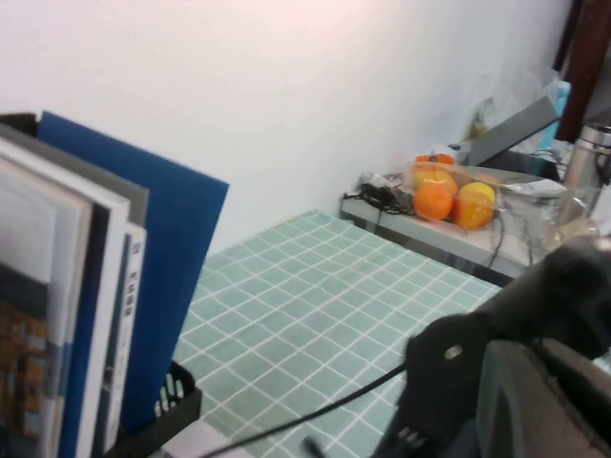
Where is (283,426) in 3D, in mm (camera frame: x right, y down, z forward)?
(-23, 182, 553)

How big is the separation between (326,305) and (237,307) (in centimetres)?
11.9

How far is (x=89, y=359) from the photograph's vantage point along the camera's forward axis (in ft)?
1.229

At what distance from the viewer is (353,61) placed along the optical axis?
0.945 meters

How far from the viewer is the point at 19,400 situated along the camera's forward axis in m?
0.385

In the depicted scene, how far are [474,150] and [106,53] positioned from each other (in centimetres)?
91.7

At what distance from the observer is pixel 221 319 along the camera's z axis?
0.698 meters

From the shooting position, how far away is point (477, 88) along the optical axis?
4.774ft

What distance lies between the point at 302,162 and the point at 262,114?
0.479 ft

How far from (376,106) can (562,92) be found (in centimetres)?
70.1

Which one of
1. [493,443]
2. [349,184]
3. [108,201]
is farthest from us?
[349,184]

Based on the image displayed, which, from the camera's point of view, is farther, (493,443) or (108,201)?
(108,201)

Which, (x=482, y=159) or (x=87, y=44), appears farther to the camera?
(x=482, y=159)

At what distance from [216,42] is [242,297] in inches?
12.43

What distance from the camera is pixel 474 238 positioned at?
39.65 inches

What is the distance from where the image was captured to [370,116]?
106.3cm

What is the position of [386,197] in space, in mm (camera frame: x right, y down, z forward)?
(146, -70, 1076)

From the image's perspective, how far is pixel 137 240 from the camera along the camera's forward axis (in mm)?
369

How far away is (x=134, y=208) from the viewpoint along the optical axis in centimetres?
38.1

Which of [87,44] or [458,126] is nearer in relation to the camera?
[87,44]

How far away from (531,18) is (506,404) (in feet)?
5.586

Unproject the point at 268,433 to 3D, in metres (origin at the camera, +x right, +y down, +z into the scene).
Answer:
(-0.036, 0.185, 0.541)

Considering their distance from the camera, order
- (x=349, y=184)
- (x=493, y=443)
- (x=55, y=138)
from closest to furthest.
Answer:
(x=493, y=443) < (x=55, y=138) < (x=349, y=184)
